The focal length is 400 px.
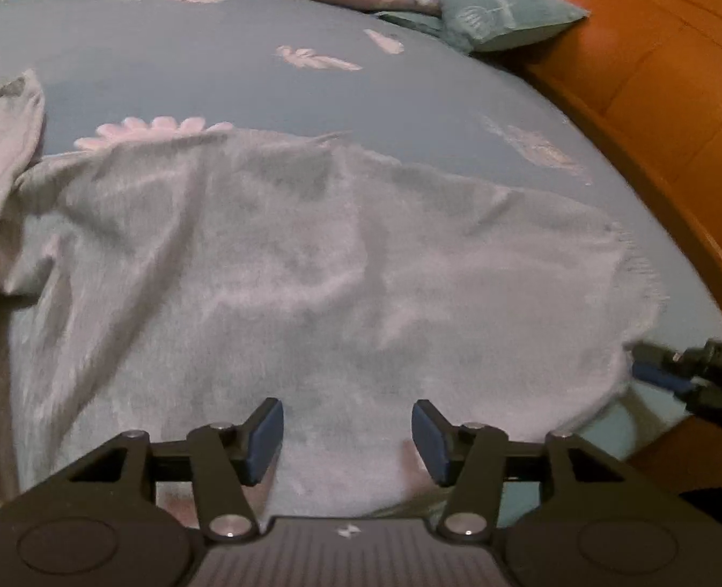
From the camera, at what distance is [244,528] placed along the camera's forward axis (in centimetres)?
5.6

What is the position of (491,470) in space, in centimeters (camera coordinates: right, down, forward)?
(2.8, 3.7, 7.7)

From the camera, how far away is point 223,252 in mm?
195

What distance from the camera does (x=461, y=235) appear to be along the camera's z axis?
283 millimetres

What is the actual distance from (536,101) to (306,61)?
1.994 ft

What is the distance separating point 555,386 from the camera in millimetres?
223

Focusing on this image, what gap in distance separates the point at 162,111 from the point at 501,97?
0.631 meters

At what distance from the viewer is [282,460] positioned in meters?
0.147

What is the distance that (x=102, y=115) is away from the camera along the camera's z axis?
0.815ft

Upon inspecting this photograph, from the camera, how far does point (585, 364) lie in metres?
0.242

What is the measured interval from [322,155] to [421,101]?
0.275 m

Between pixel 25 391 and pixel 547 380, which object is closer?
pixel 25 391

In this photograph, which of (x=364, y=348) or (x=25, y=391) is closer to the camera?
(x=25, y=391)

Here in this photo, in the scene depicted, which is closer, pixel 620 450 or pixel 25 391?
pixel 25 391

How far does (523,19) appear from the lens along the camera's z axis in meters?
0.773

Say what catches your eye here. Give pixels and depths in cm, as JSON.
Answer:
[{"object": "bed", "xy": [256, 75], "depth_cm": 36.9}, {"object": "grey trousers", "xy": [256, 272], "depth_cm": 19.5}, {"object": "teal pillow", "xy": [507, 9], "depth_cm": 77.0}]

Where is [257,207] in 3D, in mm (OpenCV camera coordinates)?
(-59, -50, 221)
